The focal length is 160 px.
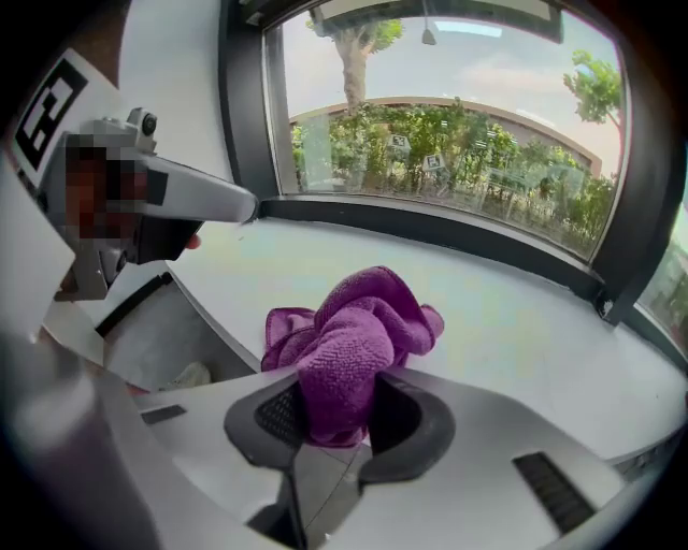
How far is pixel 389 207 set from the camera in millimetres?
286

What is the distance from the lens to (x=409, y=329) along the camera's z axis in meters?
0.10

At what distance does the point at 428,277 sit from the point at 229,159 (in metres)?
0.54

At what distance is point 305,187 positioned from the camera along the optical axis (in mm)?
450

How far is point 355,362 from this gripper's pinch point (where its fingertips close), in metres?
0.04

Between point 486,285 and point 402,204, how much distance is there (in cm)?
21.0

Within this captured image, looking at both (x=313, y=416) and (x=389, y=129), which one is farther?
(x=389, y=129)

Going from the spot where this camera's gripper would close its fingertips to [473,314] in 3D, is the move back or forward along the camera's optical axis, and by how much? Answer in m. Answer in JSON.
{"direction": "forward", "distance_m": 0.053}

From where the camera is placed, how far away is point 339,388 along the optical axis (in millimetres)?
66

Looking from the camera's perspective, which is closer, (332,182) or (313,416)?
(313,416)

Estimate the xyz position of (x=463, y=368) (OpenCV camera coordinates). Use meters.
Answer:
(0.106, 0.082, 0.117)

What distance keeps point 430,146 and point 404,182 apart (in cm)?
9.5

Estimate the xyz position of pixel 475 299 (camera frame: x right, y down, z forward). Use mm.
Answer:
(165, 27, 175)

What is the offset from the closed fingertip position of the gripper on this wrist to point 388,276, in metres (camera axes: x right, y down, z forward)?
(0.037, -0.054, 0.007)

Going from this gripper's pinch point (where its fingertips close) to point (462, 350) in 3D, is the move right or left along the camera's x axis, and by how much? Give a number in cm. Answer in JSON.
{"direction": "right", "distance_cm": 11.9}

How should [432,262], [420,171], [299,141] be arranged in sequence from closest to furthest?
[432,262], [420,171], [299,141]

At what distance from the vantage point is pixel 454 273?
0.21 meters

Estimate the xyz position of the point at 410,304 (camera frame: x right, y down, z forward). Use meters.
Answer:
(0.046, 0.019, 0.112)

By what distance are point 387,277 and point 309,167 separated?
0.46 m

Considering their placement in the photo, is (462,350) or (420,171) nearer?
(462,350)

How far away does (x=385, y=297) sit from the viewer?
0.371 feet

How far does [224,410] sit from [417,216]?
0.33m

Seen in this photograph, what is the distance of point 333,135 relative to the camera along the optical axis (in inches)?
13.24

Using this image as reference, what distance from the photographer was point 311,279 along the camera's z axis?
0.22 metres

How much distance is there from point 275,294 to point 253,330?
54mm

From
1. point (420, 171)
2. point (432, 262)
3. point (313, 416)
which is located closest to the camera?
point (313, 416)

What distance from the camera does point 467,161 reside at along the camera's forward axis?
24.2cm
